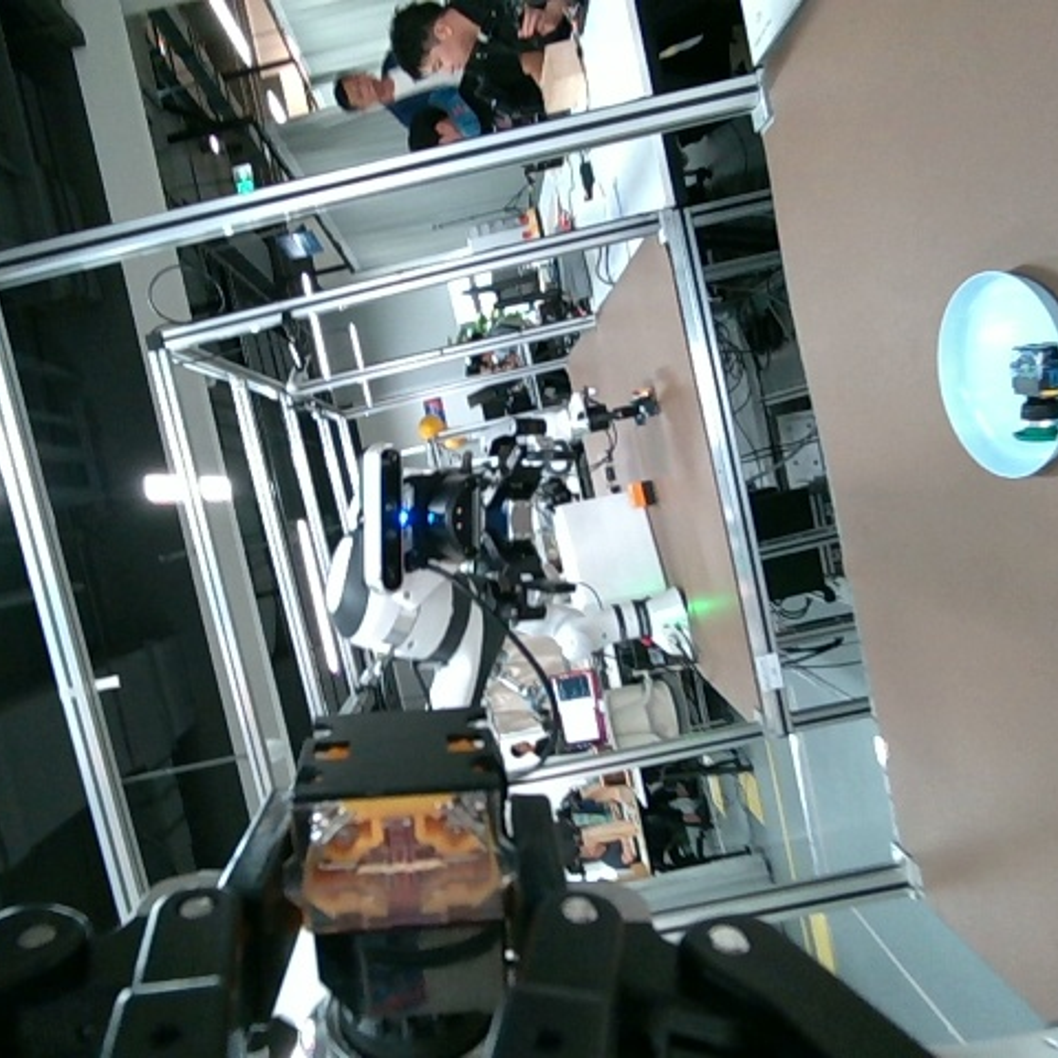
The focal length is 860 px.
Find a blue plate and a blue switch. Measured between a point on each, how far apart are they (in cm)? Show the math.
Blue plate: pixel (988, 373), depth: about 77.8 cm
Blue switch: pixel (1037, 369), depth: about 69.6 cm
Gap across the image: about 1.6 cm
Depth gap = 77.8 - 69.6 = 8.2 cm
Distance = sqrt(gap across the image^2 + depth gap^2) = sqrt(1.6^2 + 8.2^2) = 8.4 cm
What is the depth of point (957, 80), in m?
0.755
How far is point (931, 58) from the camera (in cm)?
78.9
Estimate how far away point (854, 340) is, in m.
1.073
